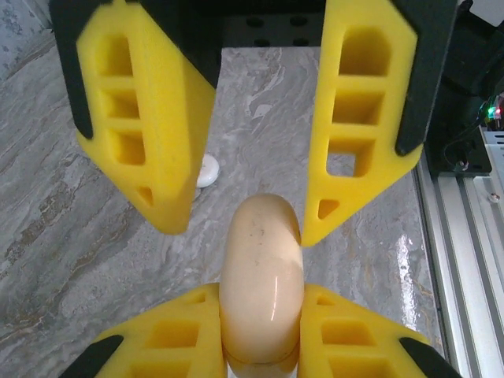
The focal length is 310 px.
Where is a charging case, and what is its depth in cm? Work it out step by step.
Location: (261, 284)
Endpoints: (220, 285), (303, 285)
Size in pixels = 303 − 220 = 83 px
Physical size ≈ 2.1 cm
Distance = focal length × physical size ÷ size in pixels = 310 × 2.1 ÷ 83 = 7.8 cm
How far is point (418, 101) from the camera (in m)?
0.07
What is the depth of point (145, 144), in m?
0.08
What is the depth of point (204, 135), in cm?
11.7
